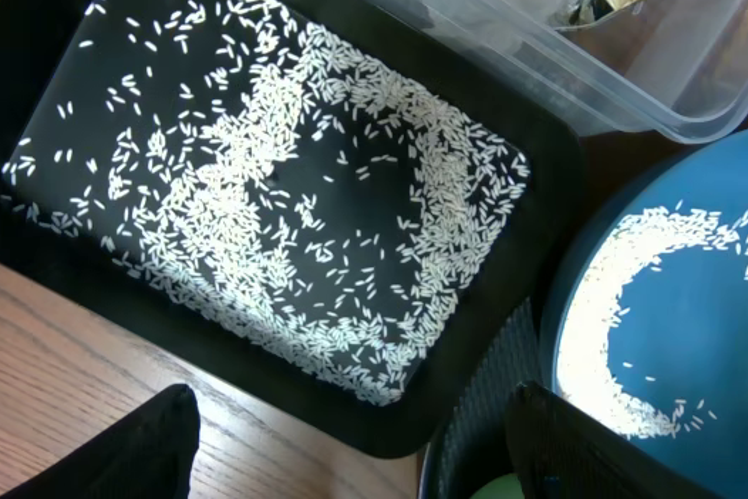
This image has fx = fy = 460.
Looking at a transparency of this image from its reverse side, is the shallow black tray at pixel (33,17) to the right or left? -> Right.
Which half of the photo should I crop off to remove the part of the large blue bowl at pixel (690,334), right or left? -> Right.
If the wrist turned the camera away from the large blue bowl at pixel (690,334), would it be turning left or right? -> Left.
